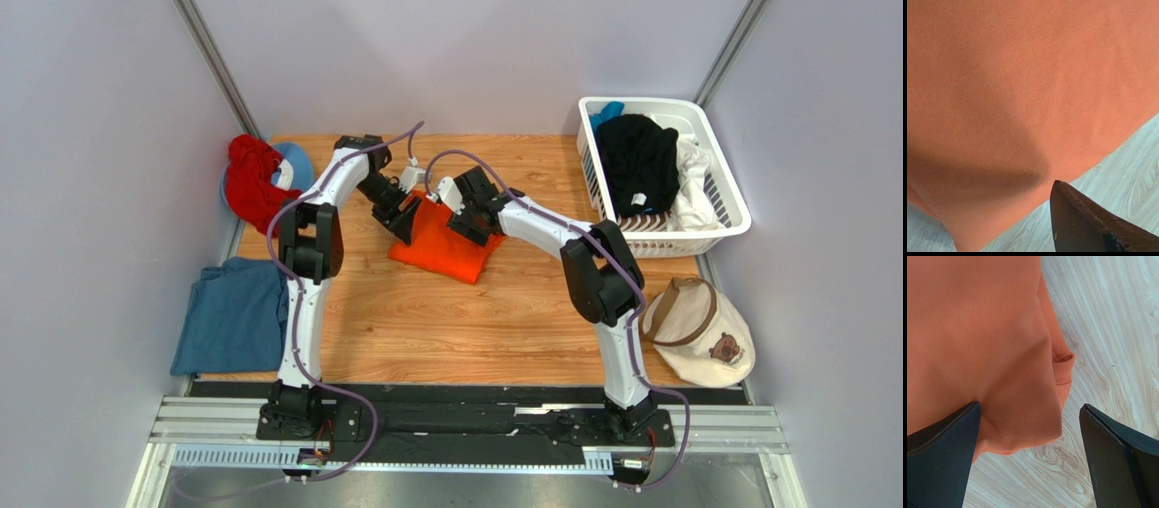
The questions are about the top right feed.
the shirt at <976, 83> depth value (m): 0.121
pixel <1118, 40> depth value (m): 0.143
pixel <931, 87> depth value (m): 0.114
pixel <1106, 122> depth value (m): 0.160
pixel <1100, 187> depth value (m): 0.245
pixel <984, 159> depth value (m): 0.135
